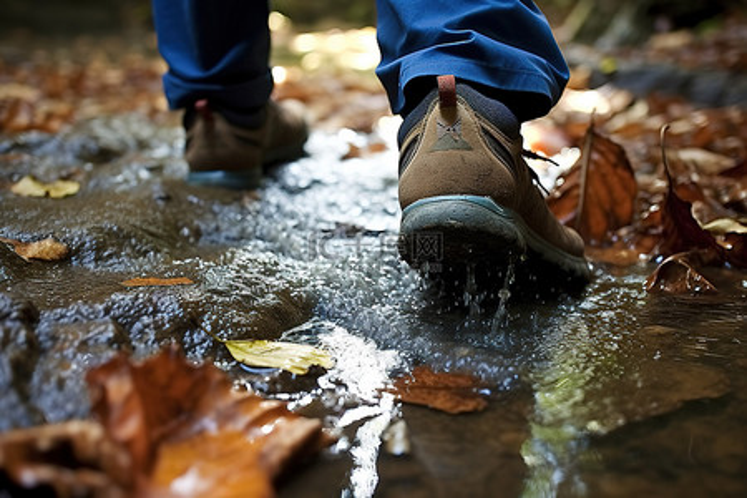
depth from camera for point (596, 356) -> It's 25.5 inches away.
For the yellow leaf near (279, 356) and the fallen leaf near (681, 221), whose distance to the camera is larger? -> The fallen leaf is farther.
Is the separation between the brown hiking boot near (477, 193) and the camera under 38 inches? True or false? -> True
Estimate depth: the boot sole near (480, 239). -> Maybe 26.2 inches.
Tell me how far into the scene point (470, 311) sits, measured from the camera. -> 28.2 inches from the camera.
